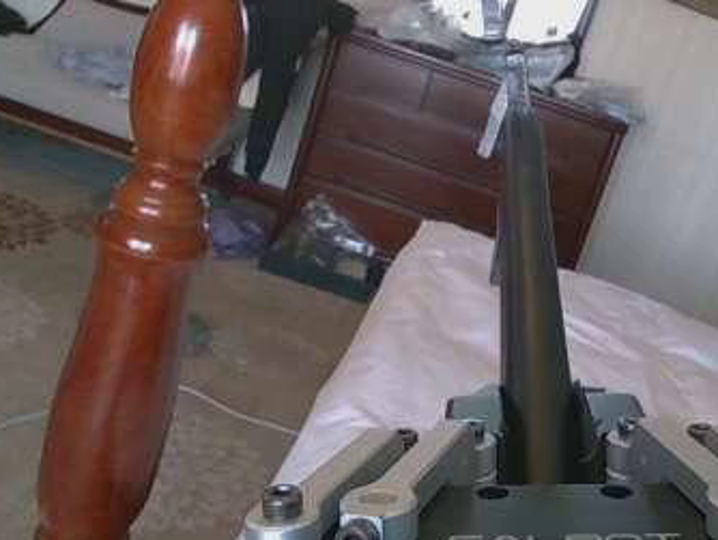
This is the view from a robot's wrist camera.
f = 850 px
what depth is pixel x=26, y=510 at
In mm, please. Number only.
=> 1619
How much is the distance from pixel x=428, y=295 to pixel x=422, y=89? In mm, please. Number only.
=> 1922
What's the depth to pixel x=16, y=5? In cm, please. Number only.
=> 386.4
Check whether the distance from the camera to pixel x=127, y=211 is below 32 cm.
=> No
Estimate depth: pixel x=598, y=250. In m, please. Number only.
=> 3.714
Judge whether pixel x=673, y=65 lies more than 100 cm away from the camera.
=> Yes
